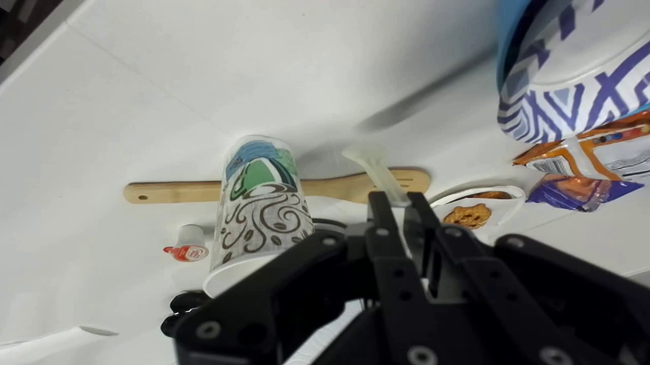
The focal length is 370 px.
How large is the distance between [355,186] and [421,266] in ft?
0.780

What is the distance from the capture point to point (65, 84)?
232 millimetres

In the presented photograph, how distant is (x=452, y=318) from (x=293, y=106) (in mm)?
217

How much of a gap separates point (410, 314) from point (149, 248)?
0.404 meters

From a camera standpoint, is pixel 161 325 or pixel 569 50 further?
pixel 161 325

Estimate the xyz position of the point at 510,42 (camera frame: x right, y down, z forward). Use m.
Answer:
(0.091, -0.071, 0.186)

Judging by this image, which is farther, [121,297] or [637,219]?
[637,219]

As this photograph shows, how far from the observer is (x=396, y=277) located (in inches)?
3.77

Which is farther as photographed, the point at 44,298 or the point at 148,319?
the point at 148,319

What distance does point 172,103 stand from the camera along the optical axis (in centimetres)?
25.9

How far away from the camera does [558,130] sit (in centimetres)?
23.7

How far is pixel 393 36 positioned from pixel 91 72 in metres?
0.191

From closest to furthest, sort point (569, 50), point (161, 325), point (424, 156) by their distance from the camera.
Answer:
1. point (569, 50)
2. point (424, 156)
3. point (161, 325)

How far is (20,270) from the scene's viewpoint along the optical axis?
413 millimetres

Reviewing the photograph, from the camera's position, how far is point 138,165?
0.303 meters

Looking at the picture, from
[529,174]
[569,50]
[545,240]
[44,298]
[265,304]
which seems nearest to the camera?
[265,304]

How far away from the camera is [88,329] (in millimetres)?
601

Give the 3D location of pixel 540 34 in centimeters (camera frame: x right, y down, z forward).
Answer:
(9.0, -6.3, 15.8)

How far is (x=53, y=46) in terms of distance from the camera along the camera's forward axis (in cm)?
21.1

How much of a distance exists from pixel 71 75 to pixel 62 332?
1.760ft

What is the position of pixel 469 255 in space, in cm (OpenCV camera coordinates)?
(4.3, 2.2, 11.3)

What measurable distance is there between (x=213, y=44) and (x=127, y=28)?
0.151 ft

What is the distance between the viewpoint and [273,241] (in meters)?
0.231
